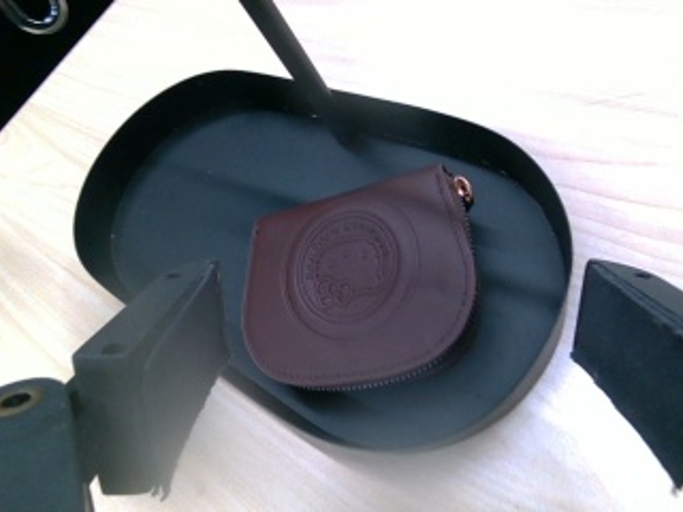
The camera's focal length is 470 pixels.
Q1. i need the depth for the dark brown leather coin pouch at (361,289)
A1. 189 millimetres

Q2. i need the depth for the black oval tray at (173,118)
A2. 330 millimetres

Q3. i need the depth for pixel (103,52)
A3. 442 millimetres

